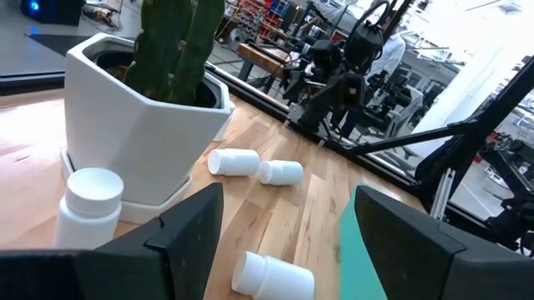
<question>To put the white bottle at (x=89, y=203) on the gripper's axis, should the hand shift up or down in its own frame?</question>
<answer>down</answer>
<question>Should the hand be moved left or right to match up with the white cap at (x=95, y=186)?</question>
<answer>left</answer>
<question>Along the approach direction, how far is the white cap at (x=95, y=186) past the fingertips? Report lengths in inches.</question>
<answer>2.9in</answer>
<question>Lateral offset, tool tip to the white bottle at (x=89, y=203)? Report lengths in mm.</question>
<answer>133mm left</answer>
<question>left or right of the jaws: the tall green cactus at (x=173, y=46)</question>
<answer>left</answer>
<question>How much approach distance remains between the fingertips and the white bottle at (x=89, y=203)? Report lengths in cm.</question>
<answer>6.3cm</answer>
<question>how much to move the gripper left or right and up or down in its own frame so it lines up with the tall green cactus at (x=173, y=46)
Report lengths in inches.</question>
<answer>3.3in left, then 2.4in up</answer>
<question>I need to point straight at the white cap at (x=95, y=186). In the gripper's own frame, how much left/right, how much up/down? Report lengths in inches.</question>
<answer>5.3in left, then 1.3in down</answer>
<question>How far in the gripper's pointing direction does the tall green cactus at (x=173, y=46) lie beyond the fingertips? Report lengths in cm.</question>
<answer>12.8cm</answer>
